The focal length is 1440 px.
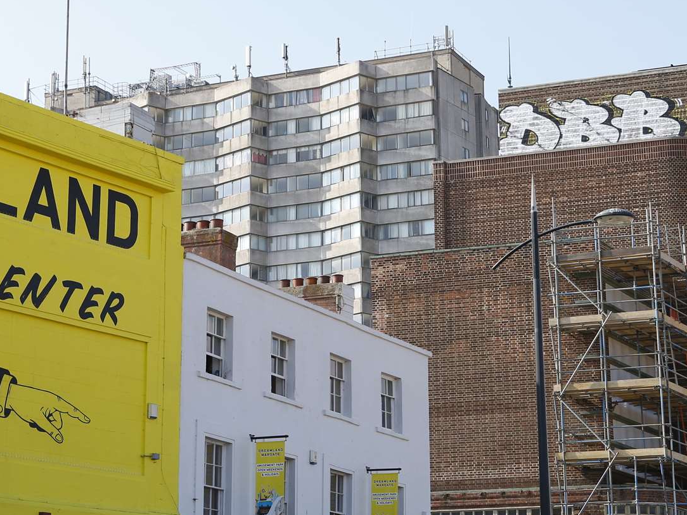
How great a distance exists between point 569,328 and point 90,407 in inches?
893

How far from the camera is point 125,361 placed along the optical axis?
76.1ft

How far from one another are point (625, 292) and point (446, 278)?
5.63 meters

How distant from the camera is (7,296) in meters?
21.3

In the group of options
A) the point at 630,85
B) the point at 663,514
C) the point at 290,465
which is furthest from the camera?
the point at 630,85

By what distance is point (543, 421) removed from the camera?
25.0 m

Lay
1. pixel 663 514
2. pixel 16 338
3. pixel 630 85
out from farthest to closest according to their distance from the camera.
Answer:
pixel 630 85 > pixel 663 514 > pixel 16 338

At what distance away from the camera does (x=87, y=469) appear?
72.6ft

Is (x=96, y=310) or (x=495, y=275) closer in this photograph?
(x=96, y=310)

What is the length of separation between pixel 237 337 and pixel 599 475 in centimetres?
1828

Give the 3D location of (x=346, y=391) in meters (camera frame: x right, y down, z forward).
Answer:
(0.07, 2.94, 31.44)

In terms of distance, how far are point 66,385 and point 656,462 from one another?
24.1m

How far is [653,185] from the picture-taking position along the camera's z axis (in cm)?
4735

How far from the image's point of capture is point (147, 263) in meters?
23.9

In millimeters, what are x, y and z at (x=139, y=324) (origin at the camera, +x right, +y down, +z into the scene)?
(-3361, 1095, 23481)

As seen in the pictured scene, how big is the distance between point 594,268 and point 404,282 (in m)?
6.39

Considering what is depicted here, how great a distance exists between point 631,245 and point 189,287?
21.4 metres

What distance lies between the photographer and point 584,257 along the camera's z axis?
42.9 meters

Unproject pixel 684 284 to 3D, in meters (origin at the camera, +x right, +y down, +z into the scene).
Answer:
(10.50, 0.84, 44.91)

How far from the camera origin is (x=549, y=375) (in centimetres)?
4374

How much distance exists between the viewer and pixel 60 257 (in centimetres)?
2230

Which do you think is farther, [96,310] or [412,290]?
[412,290]

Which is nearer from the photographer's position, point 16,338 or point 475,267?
point 16,338
